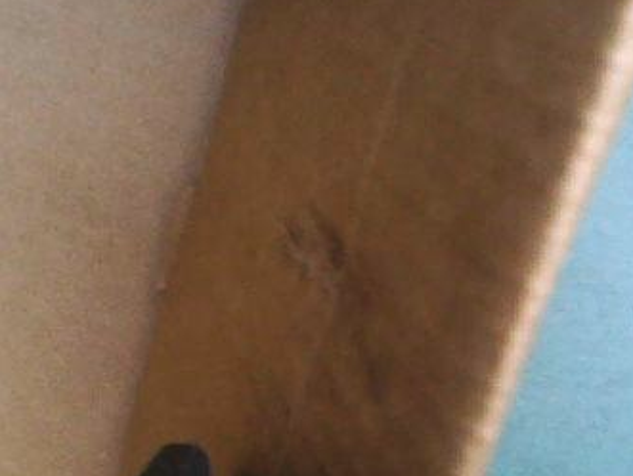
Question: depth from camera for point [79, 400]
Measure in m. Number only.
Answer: 0.195

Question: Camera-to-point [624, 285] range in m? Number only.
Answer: 0.201

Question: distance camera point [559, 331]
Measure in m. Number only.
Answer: 0.202

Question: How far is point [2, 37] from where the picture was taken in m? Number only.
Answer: 0.181

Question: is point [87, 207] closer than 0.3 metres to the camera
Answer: Yes

